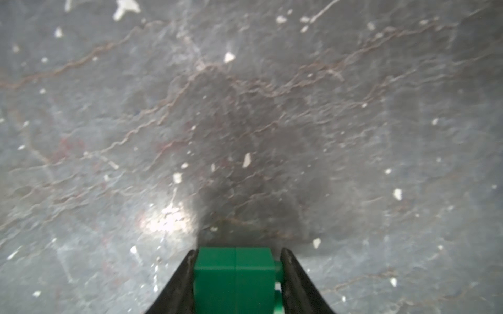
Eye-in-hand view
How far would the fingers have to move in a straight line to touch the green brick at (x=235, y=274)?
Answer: 1.6 cm
